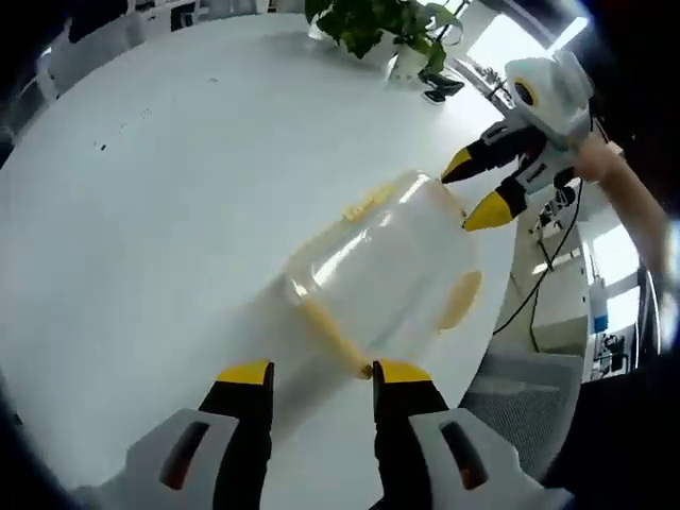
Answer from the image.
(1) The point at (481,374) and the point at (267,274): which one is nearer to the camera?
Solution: The point at (267,274).
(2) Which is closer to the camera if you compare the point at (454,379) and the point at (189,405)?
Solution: The point at (189,405).
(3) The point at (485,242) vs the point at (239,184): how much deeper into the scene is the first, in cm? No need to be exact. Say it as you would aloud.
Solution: Eleven centimetres.
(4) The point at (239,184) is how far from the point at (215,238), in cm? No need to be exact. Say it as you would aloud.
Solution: Six centimetres.
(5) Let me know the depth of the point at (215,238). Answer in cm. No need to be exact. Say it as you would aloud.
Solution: Nineteen centimetres.
